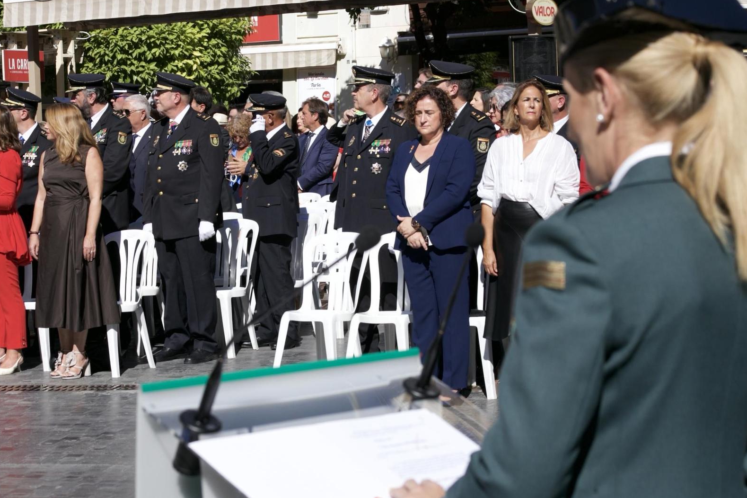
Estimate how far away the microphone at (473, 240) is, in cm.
218.9
